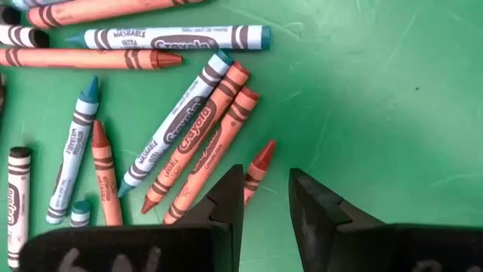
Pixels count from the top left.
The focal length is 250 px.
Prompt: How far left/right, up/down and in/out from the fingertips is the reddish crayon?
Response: 5 mm left, then 4 mm up, then 3 mm forward.

